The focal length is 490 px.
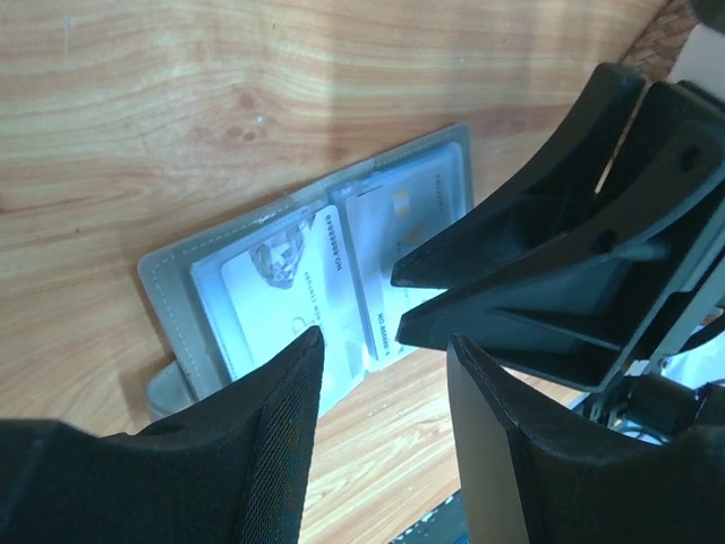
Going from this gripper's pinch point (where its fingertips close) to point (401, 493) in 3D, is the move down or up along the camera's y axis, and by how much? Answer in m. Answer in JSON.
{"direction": "down", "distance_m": 0.123}

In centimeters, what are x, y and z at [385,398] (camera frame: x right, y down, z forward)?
(1.3, 7.0, 26.9)

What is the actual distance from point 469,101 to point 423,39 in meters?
0.04

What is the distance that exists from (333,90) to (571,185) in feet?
0.33

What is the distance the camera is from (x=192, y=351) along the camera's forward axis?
0.590 feet

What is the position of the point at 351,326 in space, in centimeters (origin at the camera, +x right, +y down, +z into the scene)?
(-0.5, 2.5, 22.0)

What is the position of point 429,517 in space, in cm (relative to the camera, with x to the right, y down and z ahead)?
(4.9, 17.7, 34.8)

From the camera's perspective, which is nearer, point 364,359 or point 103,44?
point 103,44

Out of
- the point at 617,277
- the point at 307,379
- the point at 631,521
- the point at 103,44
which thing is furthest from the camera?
the point at 617,277

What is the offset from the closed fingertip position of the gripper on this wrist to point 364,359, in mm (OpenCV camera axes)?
(-6, 22, 84)

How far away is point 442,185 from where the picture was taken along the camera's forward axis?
0.22 m

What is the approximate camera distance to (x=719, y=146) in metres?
0.13

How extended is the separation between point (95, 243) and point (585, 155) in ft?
0.57

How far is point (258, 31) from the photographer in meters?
0.16

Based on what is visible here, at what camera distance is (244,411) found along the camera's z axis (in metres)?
0.09

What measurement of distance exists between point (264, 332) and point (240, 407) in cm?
10.8

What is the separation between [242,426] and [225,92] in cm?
12.1

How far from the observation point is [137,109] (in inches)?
5.80

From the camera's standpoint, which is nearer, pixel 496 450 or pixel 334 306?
pixel 496 450

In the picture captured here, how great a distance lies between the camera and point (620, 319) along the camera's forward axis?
0.17 metres

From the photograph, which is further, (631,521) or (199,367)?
(199,367)

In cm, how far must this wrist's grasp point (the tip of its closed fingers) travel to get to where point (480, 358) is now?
4.0

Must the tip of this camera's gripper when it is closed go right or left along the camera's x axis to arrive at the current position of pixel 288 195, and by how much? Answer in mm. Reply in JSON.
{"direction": "left", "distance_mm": 35}

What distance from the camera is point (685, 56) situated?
0.554 ft

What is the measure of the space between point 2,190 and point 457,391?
131mm

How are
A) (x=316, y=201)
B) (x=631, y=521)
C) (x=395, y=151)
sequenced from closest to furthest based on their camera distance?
(x=631, y=521) < (x=316, y=201) < (x=395, y=151)

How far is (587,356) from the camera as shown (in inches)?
7.36
